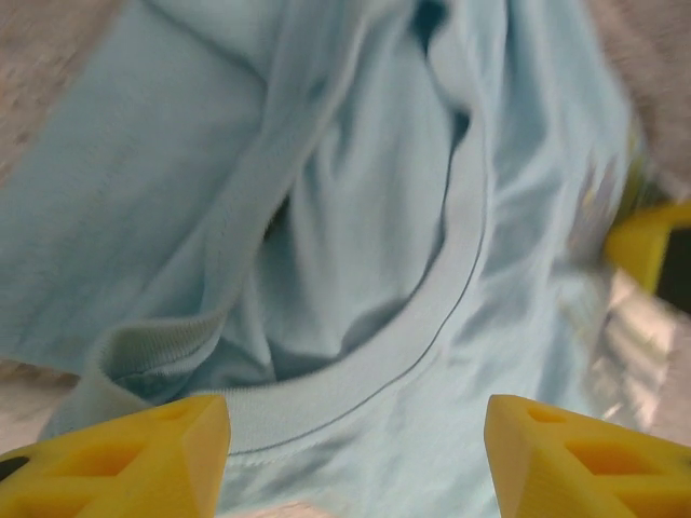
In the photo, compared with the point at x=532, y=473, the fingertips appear higher.
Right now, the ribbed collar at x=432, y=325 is 93 millimetres from the gripper tips.
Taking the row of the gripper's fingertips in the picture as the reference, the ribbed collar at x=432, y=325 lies above it.
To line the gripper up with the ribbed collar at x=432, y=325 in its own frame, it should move 32 millimetres to the right and 31 millimetres down.
